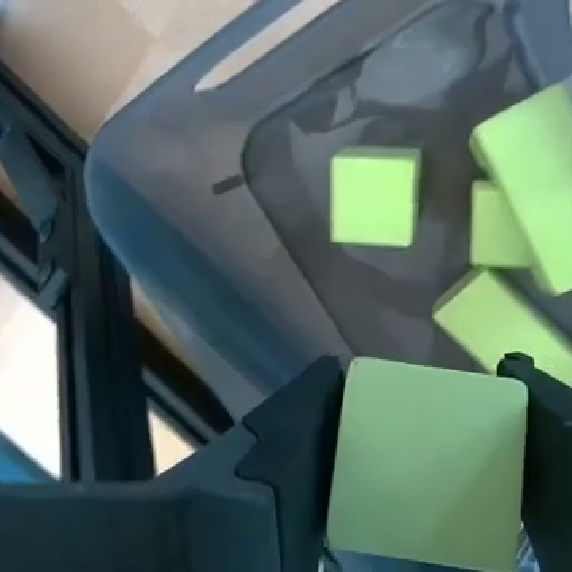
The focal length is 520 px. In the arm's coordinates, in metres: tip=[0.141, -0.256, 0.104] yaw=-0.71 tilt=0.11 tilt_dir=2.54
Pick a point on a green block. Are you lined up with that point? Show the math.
Green block: at (428, 453)
Going straight down, the gripper lands at: (408, 381)
Gap right in the picture ≈ 0.004 m
Gap up in the picture ≈ 0.005 m, ignoring height (the point only appears below the landing spot because of the viewpoint)
Picture right, in the arm's axes = (cos(yaw), sin(yaw)) = (cos(-0.71), sin(-0.71)) = (0.758, -0.652)
Picture up, in the arm's axes = (-sin(yaw), cos(yaw)) = (0.652, 0.758)
Move = gap right × picture right + gap up × picture up = 0.004 × (0.758, -0.652) + 0.005 × (0.652, 0.758) = (0.006, 0.001) m
Target = tip + move = (0.141, -0.256) + (0.006, 0.001) = (0.147, -0.255) m
Length of the move = √(0.006² + 0.001²) = 0.006 m
Lined up (within 0.02 m)? 0.006 < 0.02, so yes
